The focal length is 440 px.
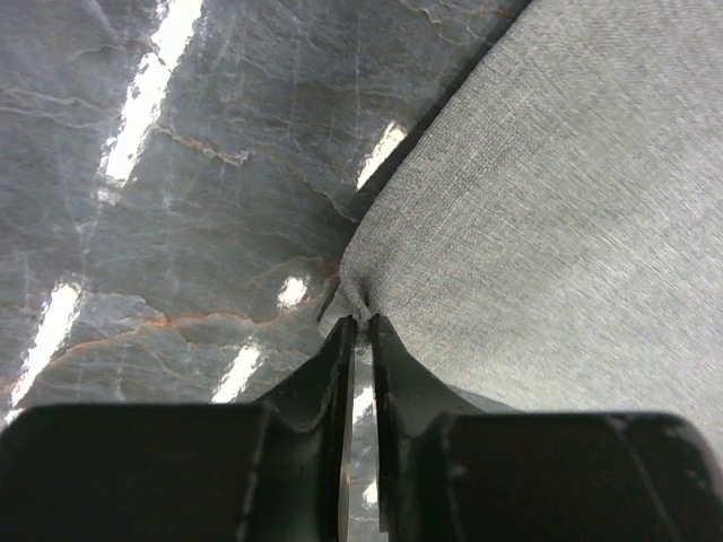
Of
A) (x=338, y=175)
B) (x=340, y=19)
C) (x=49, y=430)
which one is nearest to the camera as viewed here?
(x=49, y=430)

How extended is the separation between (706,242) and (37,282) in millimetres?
248

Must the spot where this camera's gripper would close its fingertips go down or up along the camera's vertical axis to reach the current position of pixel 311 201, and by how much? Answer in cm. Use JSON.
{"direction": "up", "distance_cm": 4.1}

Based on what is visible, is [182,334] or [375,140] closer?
[375,140]

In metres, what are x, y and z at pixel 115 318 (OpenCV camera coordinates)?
(-0.087, 0.016, 0.151)

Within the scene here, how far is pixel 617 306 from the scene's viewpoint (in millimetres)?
189

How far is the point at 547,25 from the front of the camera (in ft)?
0.408

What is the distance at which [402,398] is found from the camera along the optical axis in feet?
0.270

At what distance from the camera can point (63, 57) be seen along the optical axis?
10.9 cm

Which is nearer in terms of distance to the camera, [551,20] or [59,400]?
[551,20]

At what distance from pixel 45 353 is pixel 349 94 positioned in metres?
0.137

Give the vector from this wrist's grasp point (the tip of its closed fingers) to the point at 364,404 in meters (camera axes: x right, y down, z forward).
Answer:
(0.000, 0.038, 0.041)

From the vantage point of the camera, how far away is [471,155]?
14.0 cm

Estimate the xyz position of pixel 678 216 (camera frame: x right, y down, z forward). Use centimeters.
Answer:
(12.1, -2.2, 17.0)

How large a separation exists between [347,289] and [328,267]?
0.010m

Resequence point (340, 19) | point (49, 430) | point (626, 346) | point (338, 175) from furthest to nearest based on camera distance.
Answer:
point (626, 346)
point (338, 175)
point (340, 19)
point (49, 430)

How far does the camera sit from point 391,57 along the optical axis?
0.122 metres

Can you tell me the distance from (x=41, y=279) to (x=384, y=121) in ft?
0.389

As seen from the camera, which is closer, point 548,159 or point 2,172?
point 2,172

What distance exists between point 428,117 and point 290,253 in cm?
6.2

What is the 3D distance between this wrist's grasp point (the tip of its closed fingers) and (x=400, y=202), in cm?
4.3

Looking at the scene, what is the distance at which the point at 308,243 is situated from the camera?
149mm

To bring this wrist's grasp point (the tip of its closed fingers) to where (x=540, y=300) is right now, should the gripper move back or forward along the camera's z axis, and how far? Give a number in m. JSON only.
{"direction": "forward", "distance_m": 0.028}

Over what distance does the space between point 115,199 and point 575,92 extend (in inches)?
5.63

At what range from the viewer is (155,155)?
125 millimetres

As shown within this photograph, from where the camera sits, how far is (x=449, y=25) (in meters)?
0.121

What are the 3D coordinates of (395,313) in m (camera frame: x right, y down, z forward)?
(0.011, 0.015, 0.166)
